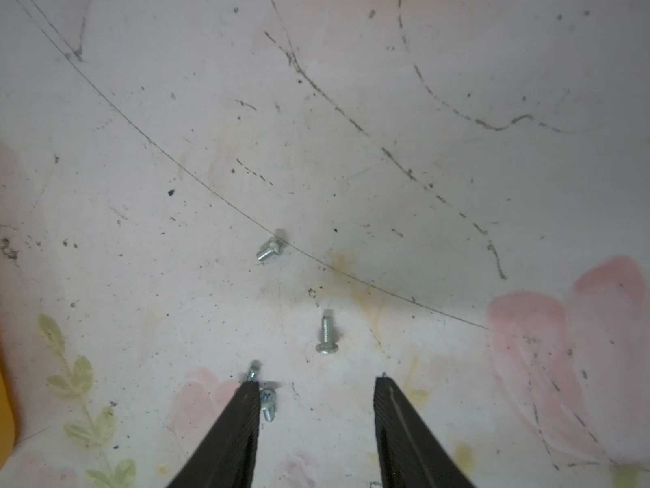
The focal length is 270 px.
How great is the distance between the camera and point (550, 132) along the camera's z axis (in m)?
0.124

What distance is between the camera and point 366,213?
0.450 ft

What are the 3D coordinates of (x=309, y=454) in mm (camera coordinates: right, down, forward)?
(-9, 116, 163)

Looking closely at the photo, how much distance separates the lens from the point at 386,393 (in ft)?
0.284

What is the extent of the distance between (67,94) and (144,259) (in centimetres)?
9.1

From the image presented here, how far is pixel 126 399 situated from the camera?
0.169 m

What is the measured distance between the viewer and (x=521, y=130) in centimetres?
12.5

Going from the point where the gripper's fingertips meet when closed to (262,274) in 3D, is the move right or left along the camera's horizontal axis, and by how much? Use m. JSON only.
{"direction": "left", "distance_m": 0.031}

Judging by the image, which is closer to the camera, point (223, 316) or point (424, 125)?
point (424, 125)

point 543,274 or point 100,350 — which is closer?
point 543,274

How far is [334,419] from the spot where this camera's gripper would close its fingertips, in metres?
0.076

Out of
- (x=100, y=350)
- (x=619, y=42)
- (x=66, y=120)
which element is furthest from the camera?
(x=100, y=350)

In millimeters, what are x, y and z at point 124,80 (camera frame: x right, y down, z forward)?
(-104, -79, 137)

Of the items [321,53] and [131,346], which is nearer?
[321,53]

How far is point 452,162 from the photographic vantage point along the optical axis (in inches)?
5.11

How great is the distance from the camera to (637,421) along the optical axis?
142 millimetres

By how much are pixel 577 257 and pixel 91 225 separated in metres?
0.253

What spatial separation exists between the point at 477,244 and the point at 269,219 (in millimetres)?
103

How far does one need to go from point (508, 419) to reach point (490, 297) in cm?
6.3

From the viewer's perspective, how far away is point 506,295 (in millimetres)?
138

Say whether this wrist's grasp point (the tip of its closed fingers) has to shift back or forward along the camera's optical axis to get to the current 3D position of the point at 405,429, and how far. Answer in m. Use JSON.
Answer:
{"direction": "back", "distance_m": 0.024}

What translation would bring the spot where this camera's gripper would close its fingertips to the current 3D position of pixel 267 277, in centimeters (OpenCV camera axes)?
(-2.8, -3.2, 5.2)

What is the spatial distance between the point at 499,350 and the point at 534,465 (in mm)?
64

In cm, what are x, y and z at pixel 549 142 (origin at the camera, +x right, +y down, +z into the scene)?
(10.0, -4.2, 12.5)

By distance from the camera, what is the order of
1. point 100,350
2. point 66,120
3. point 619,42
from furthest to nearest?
point 100,350 > point 66,120 > point 619,42

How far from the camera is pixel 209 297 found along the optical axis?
5.99 inches

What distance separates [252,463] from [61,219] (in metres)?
0.166
